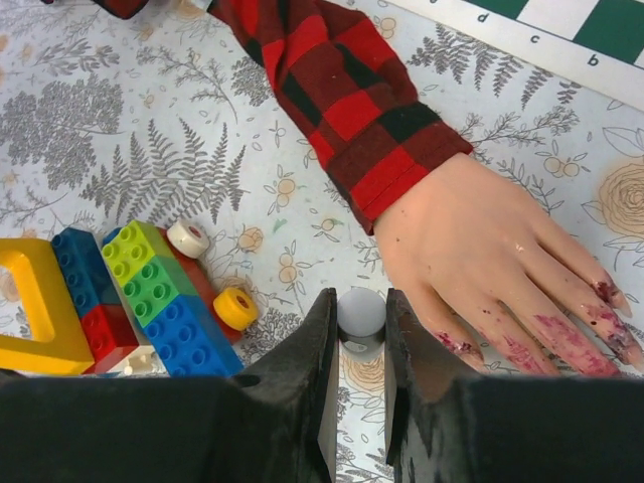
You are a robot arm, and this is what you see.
If you measured straight from the small round grey cap at <361, 314> to the red-black plaid sleeve at <356, 111> with a ruler, what would you get? Answer in millimeters. Return JSON.
Answer:
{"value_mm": 143}
If you measured straight from the point at <431, 357> to the point at <68, 429> with a ruler, what would you get? Answer in millimeters. Return JSON.
Answer:
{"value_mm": 67}
If you measured straight from the point at <400, 101> to the point at <593, 51> with a ruler, what would you get? Answer in millimeters. Return JSON.
Answer:
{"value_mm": 119}
